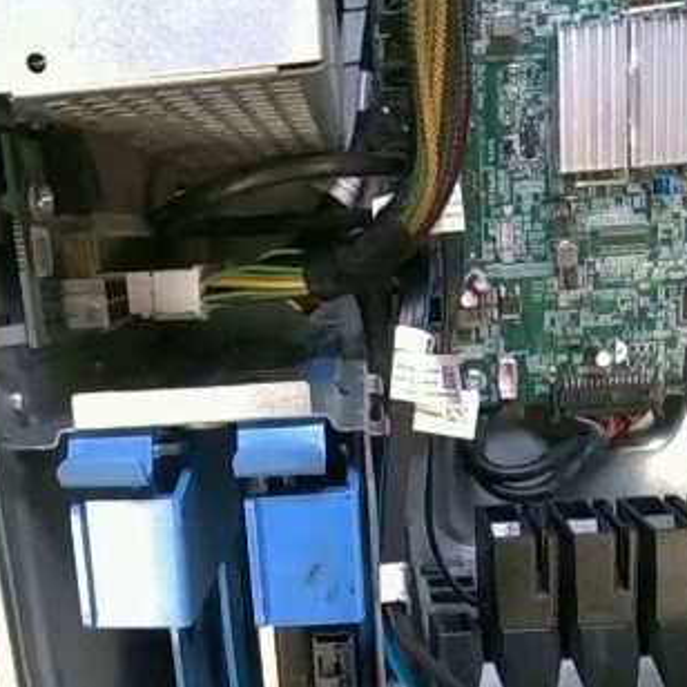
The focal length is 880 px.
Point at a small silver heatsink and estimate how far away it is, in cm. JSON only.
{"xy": [632, 85], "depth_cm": 26.1}
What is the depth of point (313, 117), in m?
0.187
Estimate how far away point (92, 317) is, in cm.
17.5
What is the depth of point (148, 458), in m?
0.164
